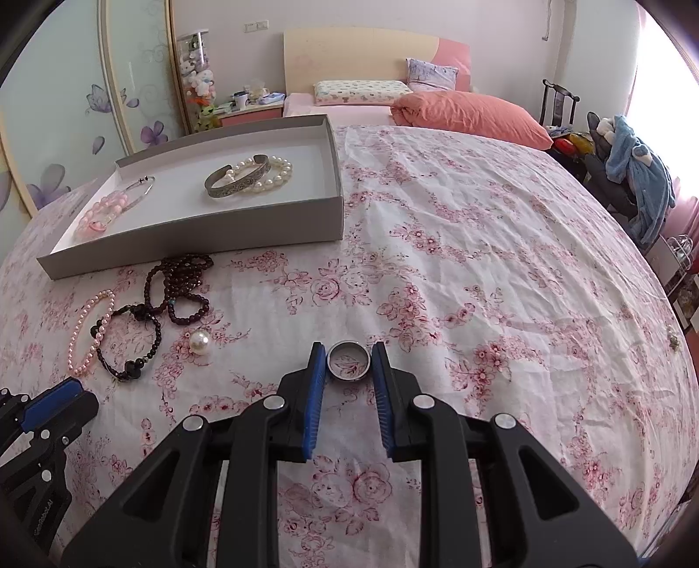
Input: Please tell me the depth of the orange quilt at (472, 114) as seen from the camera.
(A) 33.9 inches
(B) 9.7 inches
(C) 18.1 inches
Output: A
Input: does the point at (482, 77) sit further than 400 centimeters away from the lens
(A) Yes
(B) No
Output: B
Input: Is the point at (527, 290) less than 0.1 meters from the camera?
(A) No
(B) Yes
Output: A
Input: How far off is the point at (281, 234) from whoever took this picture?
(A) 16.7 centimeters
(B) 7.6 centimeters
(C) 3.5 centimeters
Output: A
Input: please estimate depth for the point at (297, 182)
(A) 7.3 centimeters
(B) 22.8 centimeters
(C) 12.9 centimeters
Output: B
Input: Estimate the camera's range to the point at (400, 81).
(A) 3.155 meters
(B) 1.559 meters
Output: B
